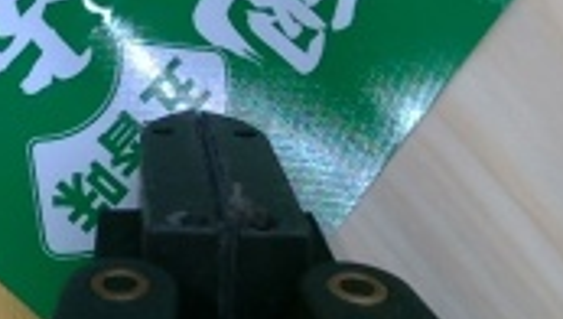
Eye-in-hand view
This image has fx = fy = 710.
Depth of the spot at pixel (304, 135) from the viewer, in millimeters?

The camera is 128 mm from the spot at pixel (304, 135).

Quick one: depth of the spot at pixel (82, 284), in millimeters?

Maybe 69 mm.

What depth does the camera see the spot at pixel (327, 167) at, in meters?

Somewhere near 0.127 m.

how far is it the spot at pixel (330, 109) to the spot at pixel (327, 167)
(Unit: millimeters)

Estimated: 11 mm.

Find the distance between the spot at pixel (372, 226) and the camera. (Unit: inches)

4.9 in or so.

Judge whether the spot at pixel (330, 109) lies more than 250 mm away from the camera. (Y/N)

N.

